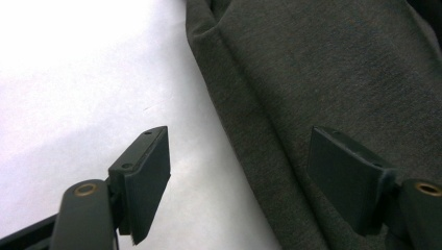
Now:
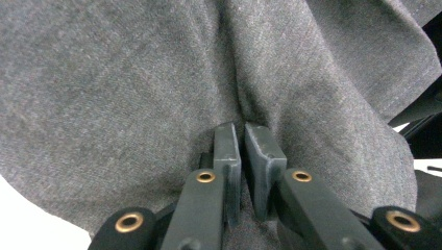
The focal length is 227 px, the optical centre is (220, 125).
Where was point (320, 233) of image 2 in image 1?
on the gripper
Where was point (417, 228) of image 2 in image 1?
on the gripper
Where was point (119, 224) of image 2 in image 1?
on the gripper
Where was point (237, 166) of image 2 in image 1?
on the gripper
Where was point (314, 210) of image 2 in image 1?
on the gripper
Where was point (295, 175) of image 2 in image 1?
on the gripper
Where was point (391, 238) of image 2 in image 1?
on the gripper
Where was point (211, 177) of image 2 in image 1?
on the gripper
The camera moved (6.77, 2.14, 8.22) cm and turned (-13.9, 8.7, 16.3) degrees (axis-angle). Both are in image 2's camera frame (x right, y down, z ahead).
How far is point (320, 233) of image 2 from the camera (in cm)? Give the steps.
In image 1: it moves with the camera, so can't triangulate
Depth ≈ 5.0 cm
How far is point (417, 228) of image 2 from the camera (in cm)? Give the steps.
In image 1: it moves with the camera, so can't triangulate
Depth ≈ 5.4 cm
